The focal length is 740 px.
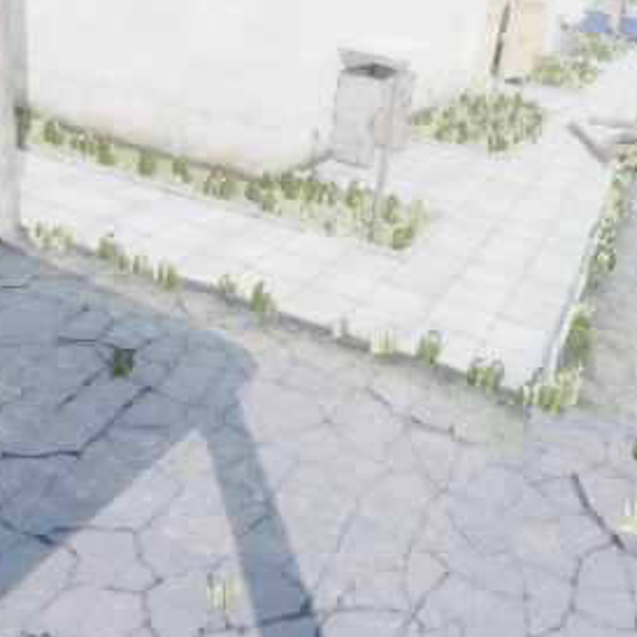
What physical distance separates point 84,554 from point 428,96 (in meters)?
21.2

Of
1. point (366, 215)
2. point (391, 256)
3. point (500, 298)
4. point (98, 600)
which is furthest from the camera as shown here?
point (366, 215)

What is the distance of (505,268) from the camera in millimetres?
13627

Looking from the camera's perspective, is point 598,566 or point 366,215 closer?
point 598,566

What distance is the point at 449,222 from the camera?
1554cm

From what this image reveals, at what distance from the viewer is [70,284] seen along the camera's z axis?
11148 mm

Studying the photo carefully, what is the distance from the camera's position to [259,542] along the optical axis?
7.18 metres

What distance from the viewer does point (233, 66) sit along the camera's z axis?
50.2 feet

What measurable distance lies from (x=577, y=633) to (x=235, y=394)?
4469 mm

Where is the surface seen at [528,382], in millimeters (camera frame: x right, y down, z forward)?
(2701, 771, 9495)

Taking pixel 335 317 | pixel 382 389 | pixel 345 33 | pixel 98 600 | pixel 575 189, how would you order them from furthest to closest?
pixel 575 189
pixel 345 33
pixel 335 317
pixel 382 389
pixel 98 600

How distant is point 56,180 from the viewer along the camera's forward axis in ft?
49.0

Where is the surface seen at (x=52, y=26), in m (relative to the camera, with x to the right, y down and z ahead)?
(-6.13, -6.81, 16.95)

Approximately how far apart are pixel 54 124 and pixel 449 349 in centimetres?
1113

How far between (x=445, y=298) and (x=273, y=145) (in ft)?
18.7

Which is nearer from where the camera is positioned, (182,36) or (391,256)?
(391,256)

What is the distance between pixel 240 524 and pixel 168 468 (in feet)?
3.46

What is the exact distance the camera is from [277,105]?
50.0 feet

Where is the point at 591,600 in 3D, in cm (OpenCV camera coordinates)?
(249, 250, 696)

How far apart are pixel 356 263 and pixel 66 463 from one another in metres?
6.52

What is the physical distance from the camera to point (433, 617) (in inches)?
262

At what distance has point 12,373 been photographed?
9085mm

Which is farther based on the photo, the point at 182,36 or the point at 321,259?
the point at 182,36
